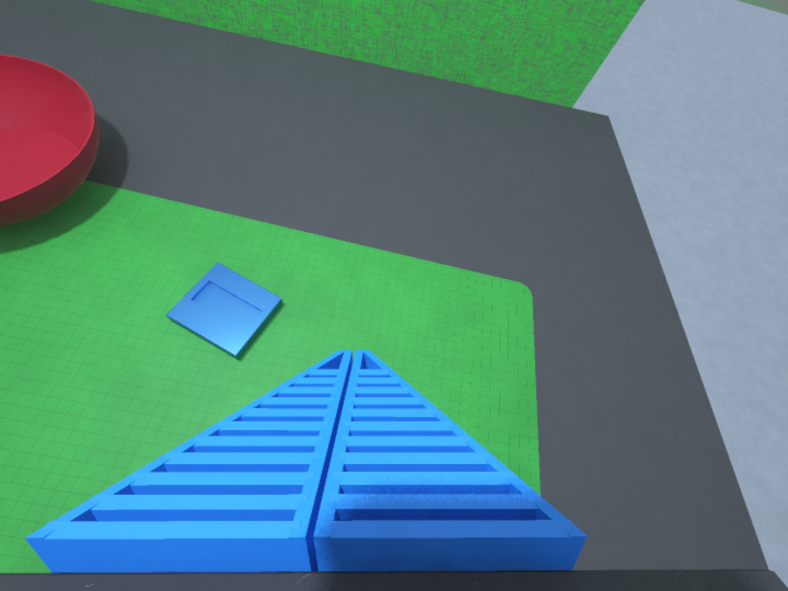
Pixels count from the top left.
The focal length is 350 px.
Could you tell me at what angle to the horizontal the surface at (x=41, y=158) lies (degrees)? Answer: 0
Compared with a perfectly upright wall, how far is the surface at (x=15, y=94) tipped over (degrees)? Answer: 35
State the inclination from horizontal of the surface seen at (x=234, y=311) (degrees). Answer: 0
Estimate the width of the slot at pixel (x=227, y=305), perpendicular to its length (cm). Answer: 2.1
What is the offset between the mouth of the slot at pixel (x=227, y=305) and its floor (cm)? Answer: 0.3
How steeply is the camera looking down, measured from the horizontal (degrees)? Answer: 61
